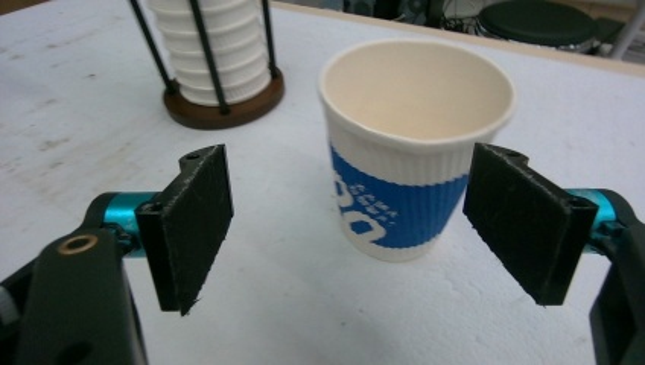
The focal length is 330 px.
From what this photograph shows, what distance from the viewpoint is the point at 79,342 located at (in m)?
0.045

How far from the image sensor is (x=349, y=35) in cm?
38.4

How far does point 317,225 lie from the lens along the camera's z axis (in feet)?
0.642

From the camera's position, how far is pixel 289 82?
0.314 meters

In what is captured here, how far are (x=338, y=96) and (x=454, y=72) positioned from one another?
0.052 meters

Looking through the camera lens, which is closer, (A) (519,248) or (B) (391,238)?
(A) (519,248)

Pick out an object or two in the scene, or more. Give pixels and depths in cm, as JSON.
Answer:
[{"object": "cup", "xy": [408, 152], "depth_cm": 11.3}]

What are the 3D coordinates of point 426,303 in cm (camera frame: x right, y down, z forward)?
(5.1, 5.9, 16.0)

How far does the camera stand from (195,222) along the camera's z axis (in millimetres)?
81

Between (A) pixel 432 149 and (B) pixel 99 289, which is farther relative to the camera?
(A) pixel 432 149

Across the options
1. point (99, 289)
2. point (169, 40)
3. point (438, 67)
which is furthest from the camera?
point (169, 40)

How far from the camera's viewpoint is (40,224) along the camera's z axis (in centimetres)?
20.4

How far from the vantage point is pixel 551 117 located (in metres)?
0.260

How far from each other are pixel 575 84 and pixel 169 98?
1.169ft

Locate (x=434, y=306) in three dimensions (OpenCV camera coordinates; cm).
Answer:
(5.4, 6.0, 15.9)

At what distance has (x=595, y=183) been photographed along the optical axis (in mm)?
210

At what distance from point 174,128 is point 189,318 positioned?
6.52 inches

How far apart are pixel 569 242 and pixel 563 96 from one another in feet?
0.907
